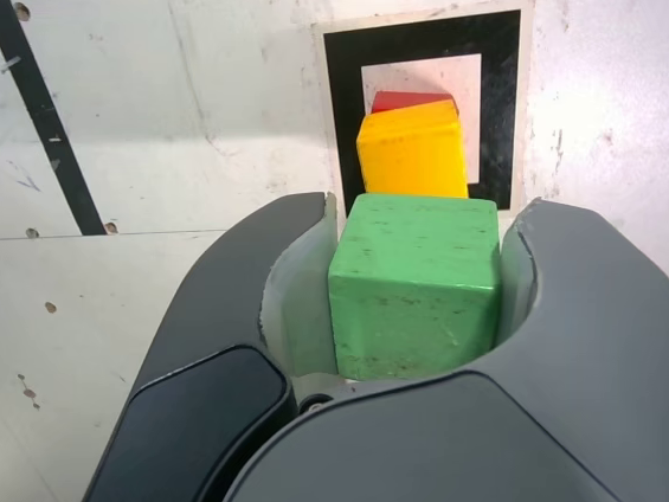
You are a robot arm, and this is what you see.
Q1. how about the point at 388,162, is it farther than 20 inches from the camera
A1. no

Q2. how about the point at 360,116, is it farther than 13 inches from the camera
A2. no

Q3. how about the point at 436,295, is it farther than 5 inches from the camera
A3. no

Q4. how about the point at 248,121, is it farther than 6 inches from the camera
A4. yes

